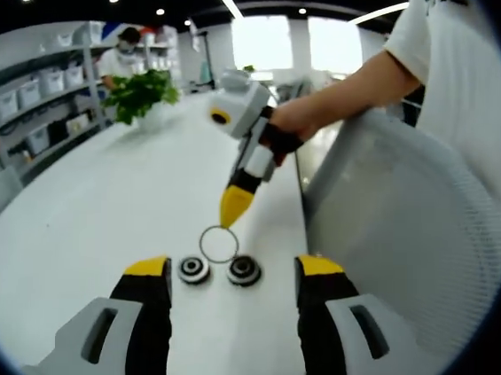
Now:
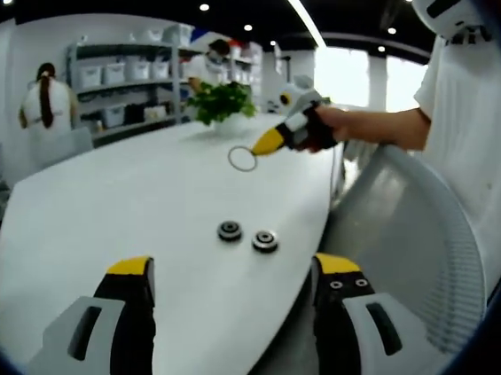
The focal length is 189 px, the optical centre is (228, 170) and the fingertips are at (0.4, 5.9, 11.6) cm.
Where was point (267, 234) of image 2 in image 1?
[243, 262]
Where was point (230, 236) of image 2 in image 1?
[197, 278]
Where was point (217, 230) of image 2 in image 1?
[178, 274]
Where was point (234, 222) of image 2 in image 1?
[195, 258]
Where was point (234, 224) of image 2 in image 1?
[196, 261]
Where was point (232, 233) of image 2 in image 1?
[198, 274]
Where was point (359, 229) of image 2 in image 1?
[344, 218]
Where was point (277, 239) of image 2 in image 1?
[257, 265]
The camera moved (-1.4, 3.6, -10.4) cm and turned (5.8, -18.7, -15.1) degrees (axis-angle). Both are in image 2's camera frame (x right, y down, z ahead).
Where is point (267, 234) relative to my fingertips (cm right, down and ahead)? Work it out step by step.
In image 1: (243, 262)
Lens distortion: small
Corrected for the turn = (243, 262) rotated by (-5.8, 18.7, 15.1) degrees = (280, 303)
Parallax in y = 303 − 234 = 69 px
Pixels from centre = 303 − 170 = 133 px
Depth = (focal length × move down − pixels from centre × move ahead) / parallax = (189 × 3.6 − 133 × (-10.4)) / 69 = (680.4 − (-1383.2)) / 69 = 2063.6 / 69 = 29.9 cm
Right of the camera ≈ 6.5 cm
Down from the camera ≈ 10.6 cm
From the fingertips = (right, down, depth) − fingertips = (6.5, 10.6, 29.9) − (0.4, 5.9, 11.6) = (6.1, 4.7, 18.3) cm
Between the fingers? no
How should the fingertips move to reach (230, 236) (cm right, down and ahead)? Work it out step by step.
In image 1: (197, 278)
Lens distortion: too large to triangulate
Depth by eye ≈ 29.4 cm
Right of the camera ≈ 0.4 cm
Down from the camera ≈ 10.7 cm
From the fingertips = (right, down, depth) − fingertips = (0.4, 10.7, 29.4) − (0.4, 5.9, 11.6) = (0.0, 4.8, 17.8) cm
Between the fingers? no
